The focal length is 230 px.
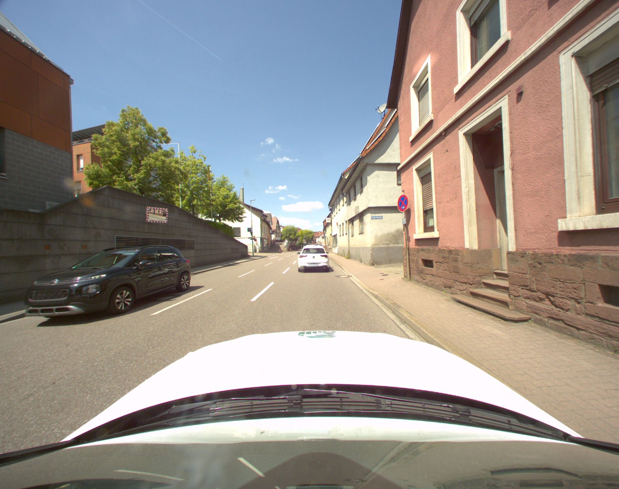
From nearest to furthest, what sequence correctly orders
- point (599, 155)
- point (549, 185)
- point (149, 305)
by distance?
point (599, 155) < point (549, 185) < point (149, 305)

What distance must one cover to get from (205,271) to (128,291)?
982 cm

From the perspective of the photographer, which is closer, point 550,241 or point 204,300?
point 550,241

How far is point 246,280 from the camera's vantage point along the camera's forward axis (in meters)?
9.97

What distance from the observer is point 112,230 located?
10427mm

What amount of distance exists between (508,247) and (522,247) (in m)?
0.25

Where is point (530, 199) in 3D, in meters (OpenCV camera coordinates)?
(3.31, -0.66, 3.54)

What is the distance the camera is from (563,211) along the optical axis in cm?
309

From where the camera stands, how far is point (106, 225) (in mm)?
10154

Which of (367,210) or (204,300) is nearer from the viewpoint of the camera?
(204,300)

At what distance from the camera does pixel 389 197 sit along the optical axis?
13.2 metres

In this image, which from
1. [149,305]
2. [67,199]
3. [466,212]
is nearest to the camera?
[466,212]

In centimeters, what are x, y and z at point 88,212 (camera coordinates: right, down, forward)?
(-906, -121, 931)

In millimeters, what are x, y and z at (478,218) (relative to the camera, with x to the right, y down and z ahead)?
(3601, -529, 5056)

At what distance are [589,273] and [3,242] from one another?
12986 millimetres

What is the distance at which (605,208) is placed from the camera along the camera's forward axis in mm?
2833

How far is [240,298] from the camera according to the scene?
6.65m

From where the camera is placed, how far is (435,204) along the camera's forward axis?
6286 millimetres

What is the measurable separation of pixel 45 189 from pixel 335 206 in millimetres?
25223

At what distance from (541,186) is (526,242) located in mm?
847

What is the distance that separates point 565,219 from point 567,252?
1.43 feet

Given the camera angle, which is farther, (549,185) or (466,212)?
(466,212)

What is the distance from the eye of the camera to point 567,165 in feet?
9.91
